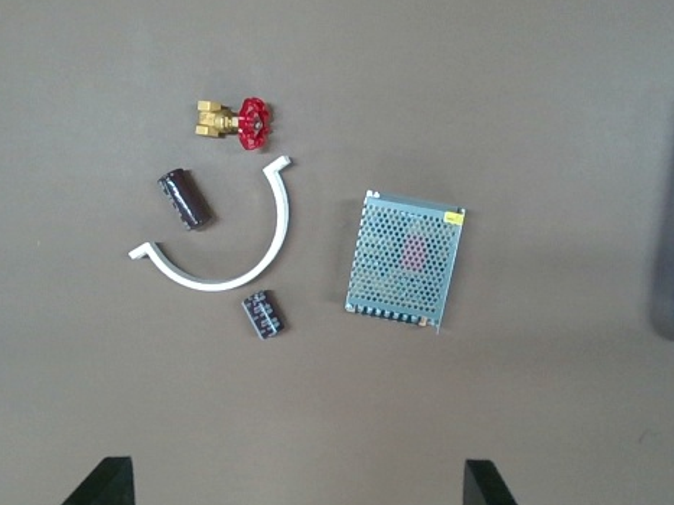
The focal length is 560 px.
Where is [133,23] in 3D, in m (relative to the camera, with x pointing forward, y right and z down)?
(0.586, -0.211, -0.236)

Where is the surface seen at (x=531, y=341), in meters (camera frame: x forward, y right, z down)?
(0.598, 0.210, 0.096)

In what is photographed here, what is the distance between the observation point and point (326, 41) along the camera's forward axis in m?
0.57

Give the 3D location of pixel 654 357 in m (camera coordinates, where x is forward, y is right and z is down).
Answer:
(0.590, 0.339, 0.112)

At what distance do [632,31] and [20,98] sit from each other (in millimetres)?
633

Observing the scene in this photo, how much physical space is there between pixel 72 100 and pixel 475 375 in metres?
0.53

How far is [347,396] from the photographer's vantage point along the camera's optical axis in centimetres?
62.0

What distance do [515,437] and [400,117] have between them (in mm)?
371

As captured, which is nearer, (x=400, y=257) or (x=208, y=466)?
(x=400, y=257)

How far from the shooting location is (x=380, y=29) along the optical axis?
570mm

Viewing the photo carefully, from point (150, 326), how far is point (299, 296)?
6.86 inches

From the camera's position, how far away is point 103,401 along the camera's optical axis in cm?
64.3

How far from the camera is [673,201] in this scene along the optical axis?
0.57 metres

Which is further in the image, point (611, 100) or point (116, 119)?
point (116, 119)

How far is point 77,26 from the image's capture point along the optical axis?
0.59 meters

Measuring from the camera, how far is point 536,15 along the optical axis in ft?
1.83

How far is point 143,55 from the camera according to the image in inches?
23.22

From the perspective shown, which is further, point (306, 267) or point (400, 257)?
point (306, 267)

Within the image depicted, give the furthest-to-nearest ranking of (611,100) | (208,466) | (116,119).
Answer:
(208,466), (116,119), (611,100)

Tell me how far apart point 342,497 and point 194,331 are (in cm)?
25.8

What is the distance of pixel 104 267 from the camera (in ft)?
2.04

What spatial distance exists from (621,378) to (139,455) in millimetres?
553

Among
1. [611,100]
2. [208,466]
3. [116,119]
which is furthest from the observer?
[208,466]
